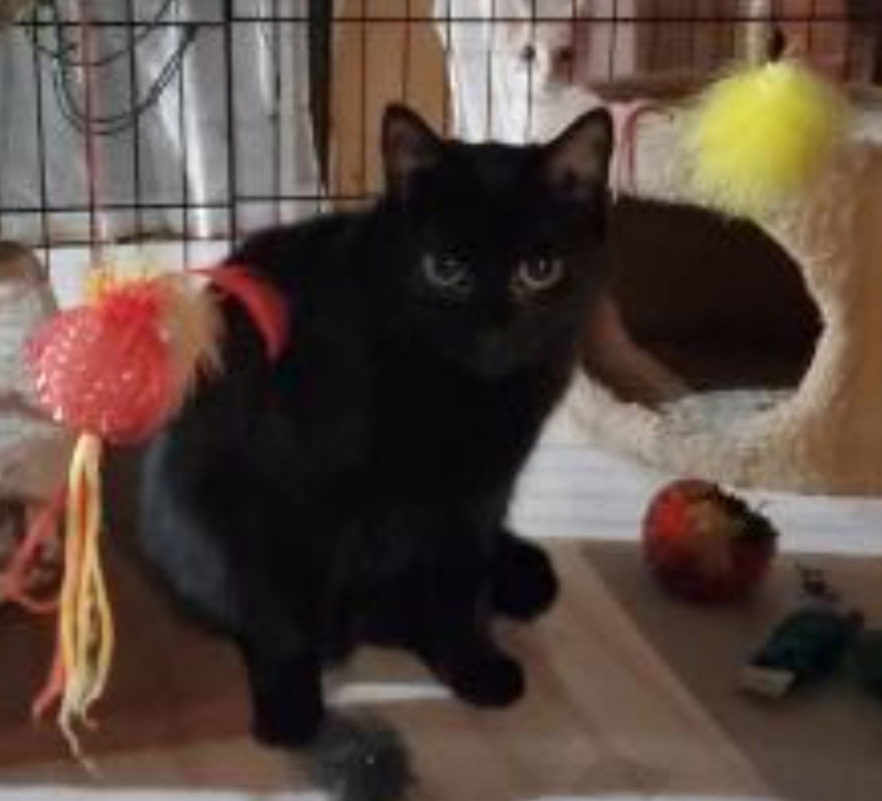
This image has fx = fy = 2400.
Operator: Would the yellow pom pom toy seen at (764,137) make it through a 2 inches-wide passage?
Robot: nope
Operator: How wide do my fingers need to spread to hold the red apple toy seen at (707,543)?
Robot: 2.6 inches
Operator: The black cat seen at (385,419) less wide than 20 inches?
Robot: yep
Operator: Who is nearer to the camera, the black cat seen at (385,419) or the red apple toy seen at (707,543)?
Robot: the black cat
Operator: From where this photo was taken, how far away is the dark green toy seen at (805,642)?
Robot: 44.8 inches
